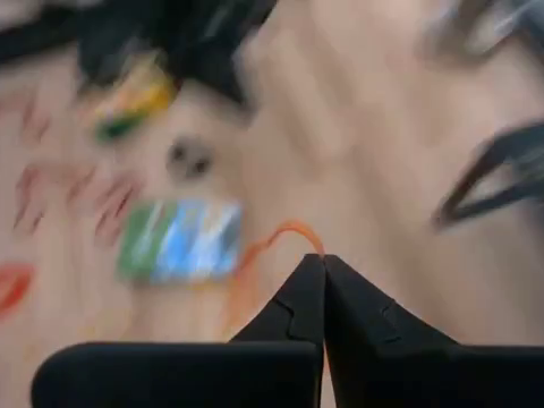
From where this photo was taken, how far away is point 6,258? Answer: ~403 mm
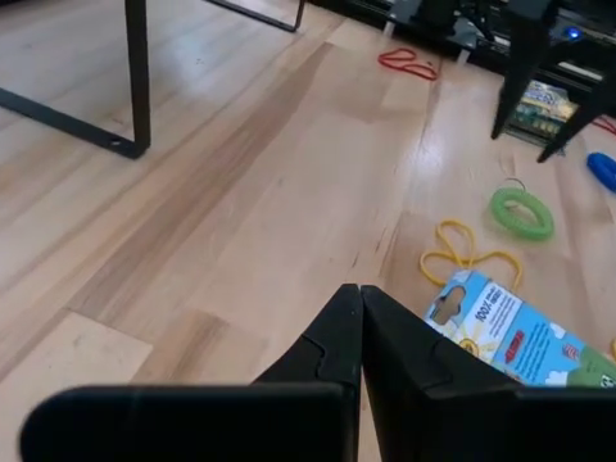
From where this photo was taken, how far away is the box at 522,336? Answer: ~202 mm
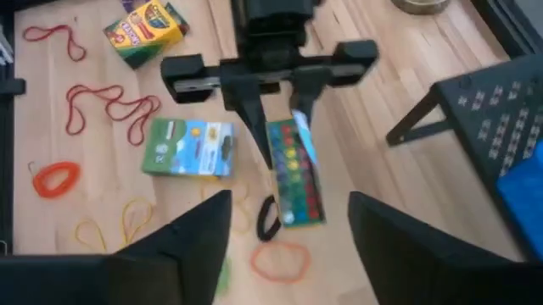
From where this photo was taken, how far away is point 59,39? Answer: ~456 mm
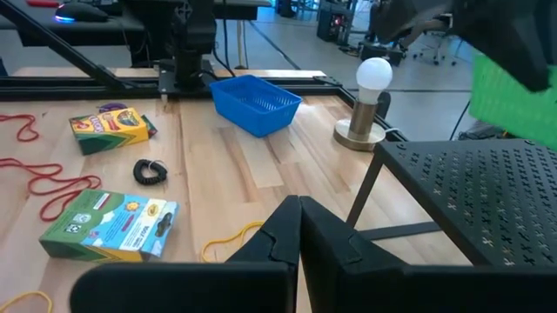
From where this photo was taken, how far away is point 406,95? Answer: ~3241 mm
